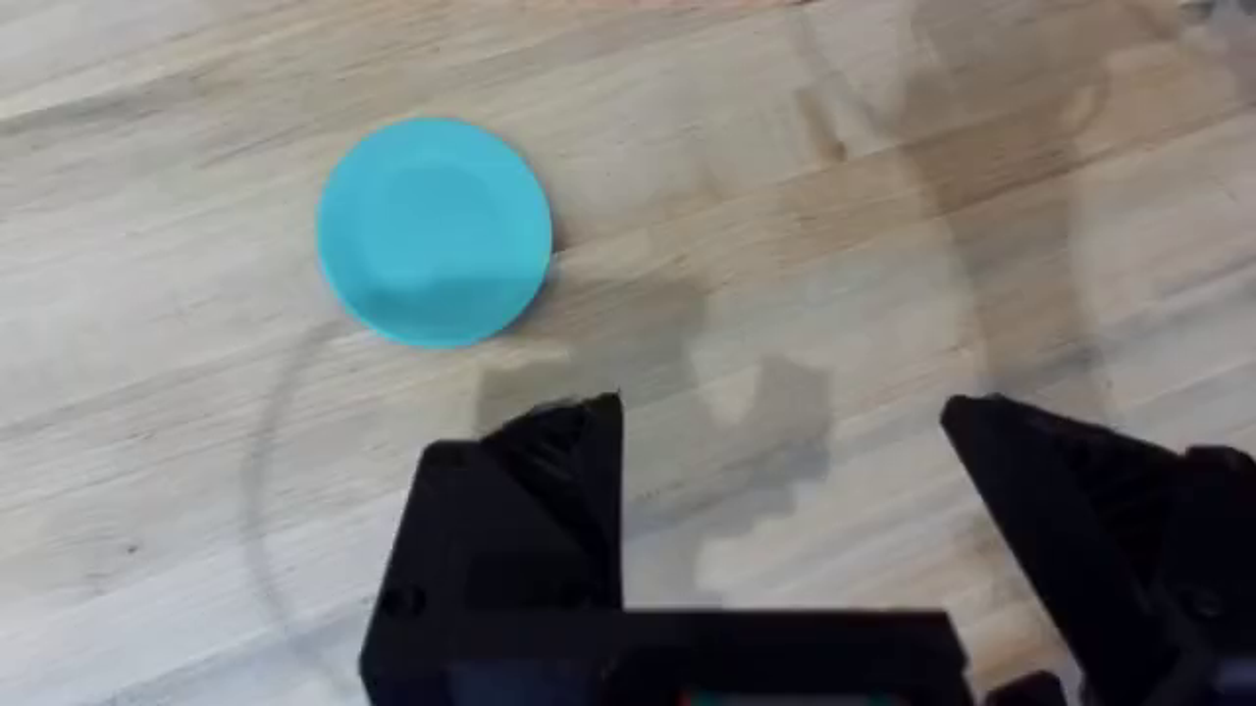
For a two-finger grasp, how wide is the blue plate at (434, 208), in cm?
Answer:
Around 11.4 centimetres across.
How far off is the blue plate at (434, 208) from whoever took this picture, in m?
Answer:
Its depth is about 0.363 metres.
